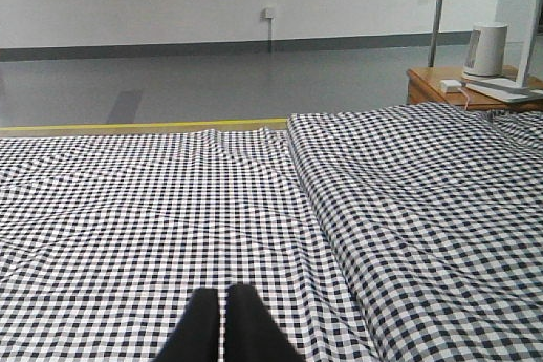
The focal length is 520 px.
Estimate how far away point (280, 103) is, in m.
3.57
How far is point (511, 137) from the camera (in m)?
1.21
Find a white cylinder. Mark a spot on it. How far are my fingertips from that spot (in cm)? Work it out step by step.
Where the fingertips would meet: pixel (226, 322), depth ≈ 12.0 cm
White cylinder: pixel (490, 35), depth ≈ 185.9 cm
Forward = object depth - fingertip depth = 185.9 - 12.0 = 173.9 cm
Right of the fingertips ≈ 93.5 cm
Down from the fingertips ≈ -58.9 cm
Total distance = sqrt(forward^2 + right^2 + down^2) = sqrt(173.9^2 + 93.5^2 + (-58.9)^2) = 206.0 cm
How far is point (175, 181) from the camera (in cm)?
123.7
